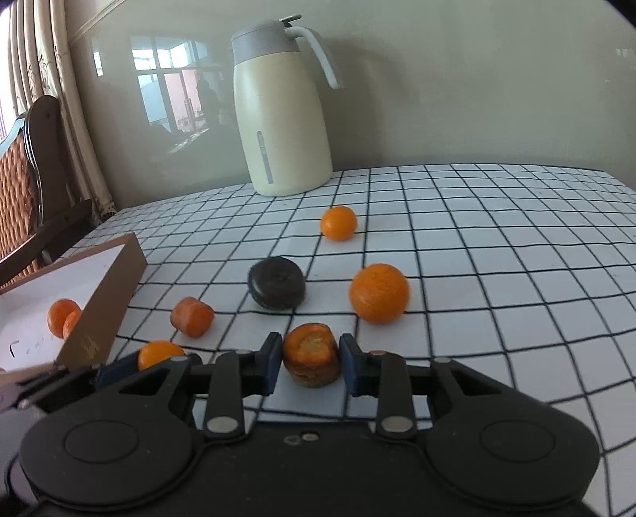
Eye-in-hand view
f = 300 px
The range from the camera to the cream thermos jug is 37 cm.
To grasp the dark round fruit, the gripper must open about 4 cm.
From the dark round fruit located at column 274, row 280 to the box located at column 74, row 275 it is 32 cm.
